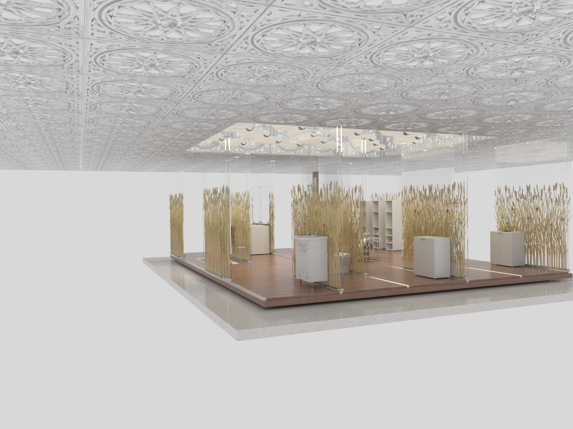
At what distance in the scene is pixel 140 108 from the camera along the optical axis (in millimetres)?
7304

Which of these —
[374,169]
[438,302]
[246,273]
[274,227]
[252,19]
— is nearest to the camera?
[252,19]

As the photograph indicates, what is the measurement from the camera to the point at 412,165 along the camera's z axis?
32.6 ft

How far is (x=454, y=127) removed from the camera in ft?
30.9

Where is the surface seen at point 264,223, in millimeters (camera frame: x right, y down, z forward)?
(-616, 264, 14179)

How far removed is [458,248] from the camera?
8761mm

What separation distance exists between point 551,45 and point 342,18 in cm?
215

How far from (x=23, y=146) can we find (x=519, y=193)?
36.2 feet

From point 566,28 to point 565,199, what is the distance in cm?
633

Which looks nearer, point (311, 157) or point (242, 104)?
point (242, 104)

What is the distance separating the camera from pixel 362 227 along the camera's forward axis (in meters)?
9.32

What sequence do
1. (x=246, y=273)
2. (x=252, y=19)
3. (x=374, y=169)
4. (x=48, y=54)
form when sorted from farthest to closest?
(x=374, y=169), (x=246, y=273), (x=48, y=54), (x=252, y=19)

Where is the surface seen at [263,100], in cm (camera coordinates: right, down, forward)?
(-32, -158, 685)

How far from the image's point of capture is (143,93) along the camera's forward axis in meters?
6.39

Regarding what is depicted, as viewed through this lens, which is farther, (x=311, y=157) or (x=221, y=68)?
(x=311, y=157)

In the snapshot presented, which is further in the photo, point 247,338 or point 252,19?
point 247,338

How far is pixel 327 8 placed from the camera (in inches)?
145

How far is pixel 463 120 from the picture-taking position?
8.72 m

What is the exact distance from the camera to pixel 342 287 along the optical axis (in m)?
7.65

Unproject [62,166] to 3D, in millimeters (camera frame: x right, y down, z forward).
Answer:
(-7643, -1632, 16924)

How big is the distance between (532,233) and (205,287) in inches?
266

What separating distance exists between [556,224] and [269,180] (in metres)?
7.17

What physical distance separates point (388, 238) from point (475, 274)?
5.35 m
